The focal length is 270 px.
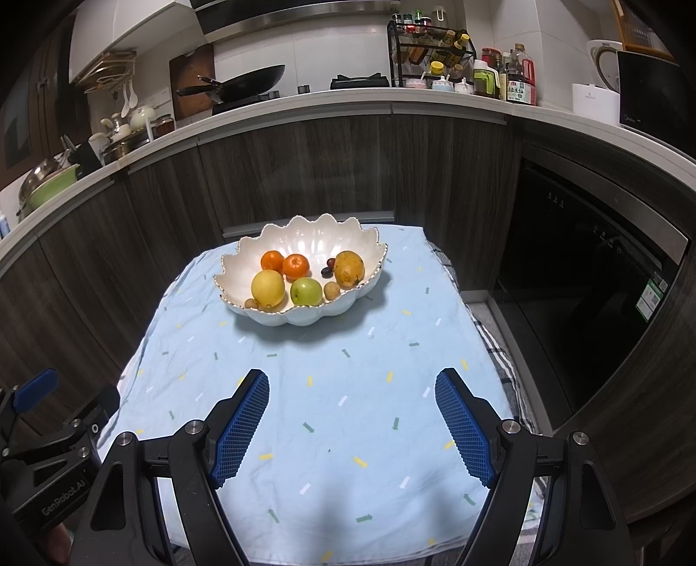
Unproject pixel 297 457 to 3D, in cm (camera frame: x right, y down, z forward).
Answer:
(-5.2, 17.5, 22.7)

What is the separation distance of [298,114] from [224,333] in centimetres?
59.3

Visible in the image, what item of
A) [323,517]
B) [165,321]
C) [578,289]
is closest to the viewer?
[323,517]

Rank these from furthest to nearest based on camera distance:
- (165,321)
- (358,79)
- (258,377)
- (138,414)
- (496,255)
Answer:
(496,255) > (358,79) > (165,321) > (138,414) > (258,377)

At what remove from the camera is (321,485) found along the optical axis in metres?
0.202

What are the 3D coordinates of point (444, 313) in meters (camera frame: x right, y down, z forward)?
(0.138, 0.042, 0.368)

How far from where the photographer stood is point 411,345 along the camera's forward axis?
334mm

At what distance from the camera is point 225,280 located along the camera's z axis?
0.407 metres

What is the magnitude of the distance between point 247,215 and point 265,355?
0.606 metres

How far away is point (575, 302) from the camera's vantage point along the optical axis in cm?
47.2

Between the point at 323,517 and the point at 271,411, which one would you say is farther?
the point at 271,411

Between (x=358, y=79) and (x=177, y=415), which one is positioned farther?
(x=358, y=79)

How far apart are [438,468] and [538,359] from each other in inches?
25.33

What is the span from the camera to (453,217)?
0.802 metres

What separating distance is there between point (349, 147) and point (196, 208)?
54.0 centimetres

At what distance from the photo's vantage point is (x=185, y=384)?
0.301m

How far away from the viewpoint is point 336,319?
390 mm

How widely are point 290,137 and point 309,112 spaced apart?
88 millimetres

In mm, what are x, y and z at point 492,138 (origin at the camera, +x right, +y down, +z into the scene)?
(421, -434, 631)

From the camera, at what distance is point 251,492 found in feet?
0.633

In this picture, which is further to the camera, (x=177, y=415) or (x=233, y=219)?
(x=233, y=219)

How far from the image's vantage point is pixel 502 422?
0.068 m

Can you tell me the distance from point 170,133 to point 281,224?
49.2 cm
